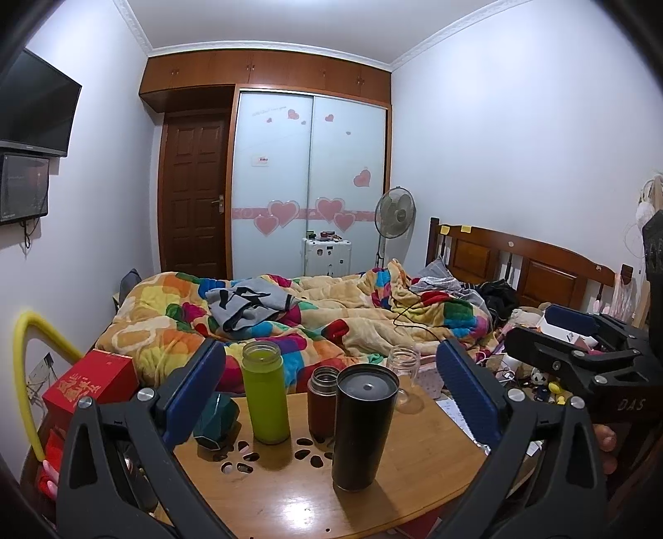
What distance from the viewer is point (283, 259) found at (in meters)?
2.373

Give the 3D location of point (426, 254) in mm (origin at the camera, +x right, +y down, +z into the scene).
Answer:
(757, -108, 1929)

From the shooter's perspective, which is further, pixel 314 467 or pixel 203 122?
pixel 203 122

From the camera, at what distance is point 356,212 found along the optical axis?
244.7 centimetres

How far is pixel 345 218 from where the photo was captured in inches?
95.77

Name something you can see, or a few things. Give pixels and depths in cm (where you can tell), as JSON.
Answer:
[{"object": "yellow tube", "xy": [18, 356]}, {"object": "wooden table", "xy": [414, 476], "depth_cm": 27.9}, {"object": "small brown flask", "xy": [323, 404], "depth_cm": 35.3}, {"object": "tall black tumbler", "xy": [362, 427], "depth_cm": 21.9}, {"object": "green bottle", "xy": [265, 392], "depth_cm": 32.3}, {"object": "red box", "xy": [91, 381]}]

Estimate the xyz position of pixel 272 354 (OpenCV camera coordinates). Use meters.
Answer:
(-0.081, 0.121, 0.335)

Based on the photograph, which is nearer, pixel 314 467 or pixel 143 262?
pixel 314 467

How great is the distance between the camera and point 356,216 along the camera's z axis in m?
2.456

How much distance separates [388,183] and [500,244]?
146.8 cm

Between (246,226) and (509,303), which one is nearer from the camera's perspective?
(509,303)

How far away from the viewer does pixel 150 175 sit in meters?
2.195

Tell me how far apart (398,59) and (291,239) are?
2.217 metres

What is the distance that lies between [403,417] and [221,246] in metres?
2.705

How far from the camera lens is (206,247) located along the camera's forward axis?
263.7cm

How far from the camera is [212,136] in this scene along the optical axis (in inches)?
92.04

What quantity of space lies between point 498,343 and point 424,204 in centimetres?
136.2

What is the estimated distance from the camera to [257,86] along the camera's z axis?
181.0 cm
